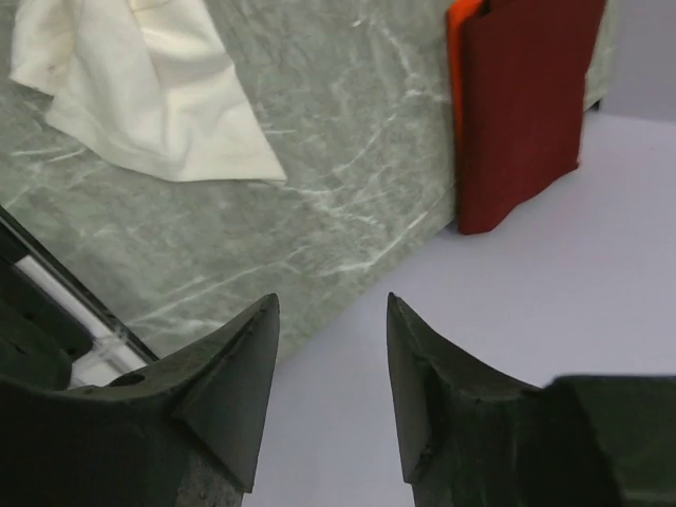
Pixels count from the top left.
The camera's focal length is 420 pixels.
- forward TCP travel left to the dark red cloth at (529, 50) (inches): 12.8
- TCP lateral offset to the dark red cloth at (529, 50) (inches): right: 7.1
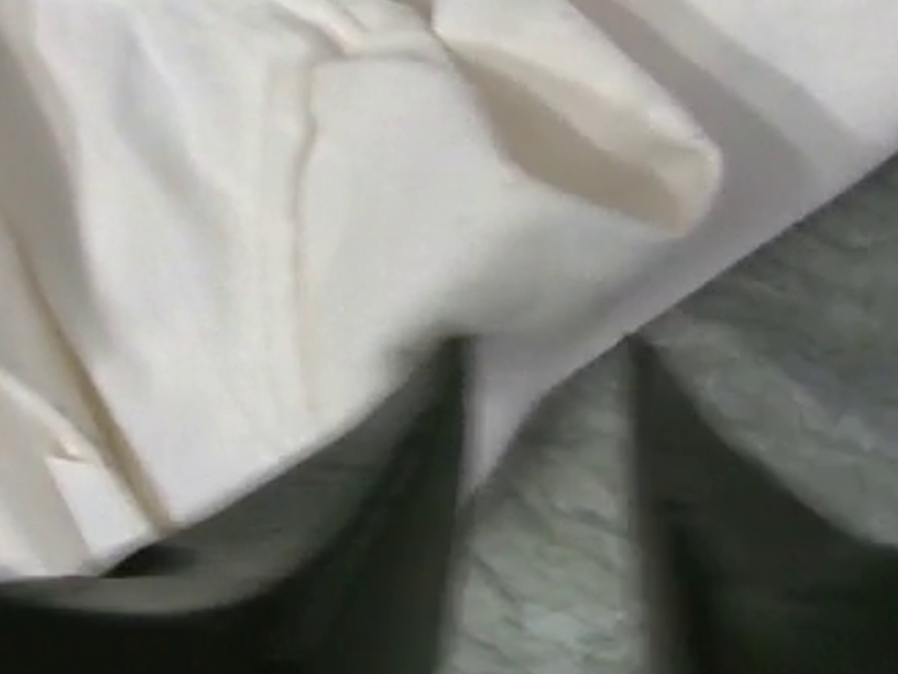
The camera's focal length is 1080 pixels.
- forward TCP travel left to the cloth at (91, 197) (inches): 1.4
- TCP lateral offset to the cloth (inches): left: 3.0
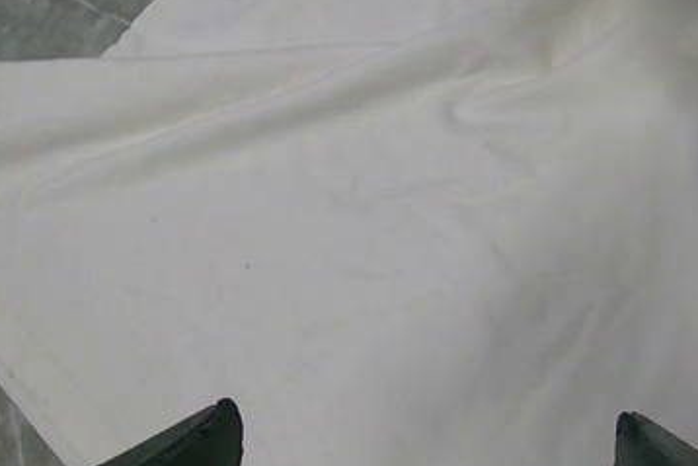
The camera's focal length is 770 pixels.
- forward TCP travel left to the cloth at (422, 180) (inches): 8.4
- TCP lateral offset to the cloth at (422, 180) (inches): left: 0.5
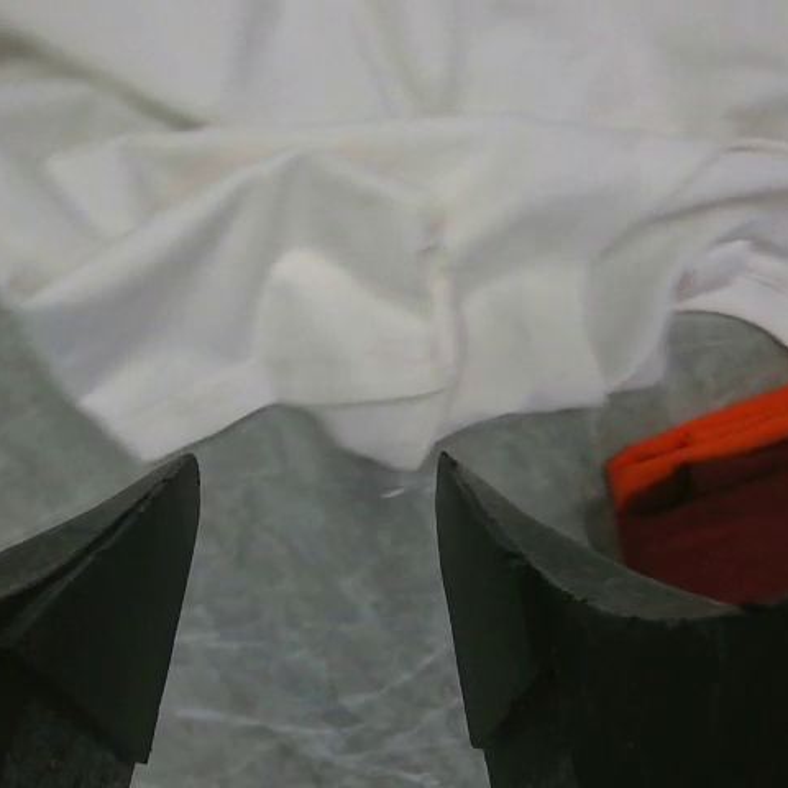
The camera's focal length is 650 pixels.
- forward TCP travel left to the dark red cloth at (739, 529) (inches): 1.9
- TCP lateral offset to the dark red cloth (inches): right: 6.8
